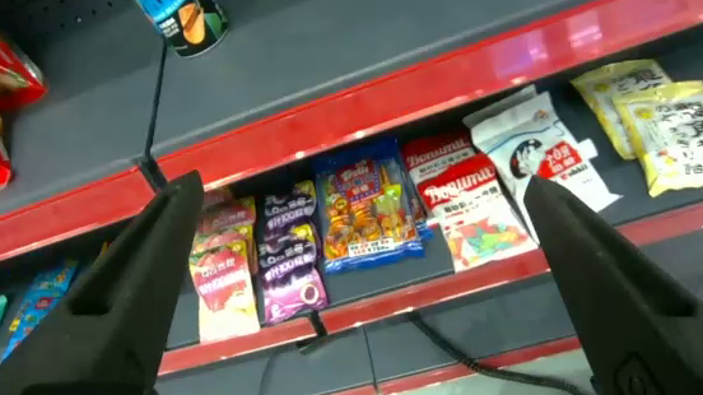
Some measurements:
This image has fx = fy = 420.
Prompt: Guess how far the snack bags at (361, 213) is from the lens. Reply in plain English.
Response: The distance from the camera to the snack bags at (361, 213) is 28.1 inches.

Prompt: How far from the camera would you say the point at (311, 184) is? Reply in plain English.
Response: From the viewpoint of this photo, the point at (311, 184) is 31.0 inches away.

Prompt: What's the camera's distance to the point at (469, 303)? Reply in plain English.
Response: The image puts the point at (469, 303) at a depth of 39.8 inches.

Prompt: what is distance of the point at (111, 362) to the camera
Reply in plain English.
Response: The point at (111, 362) appears at a camera distance of 2.8 inches.

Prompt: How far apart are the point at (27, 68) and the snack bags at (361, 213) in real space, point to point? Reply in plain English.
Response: Measured in 3D, the distance from the point at (27, 68) to the snack bags at (361, 213) is 19.3 inches.

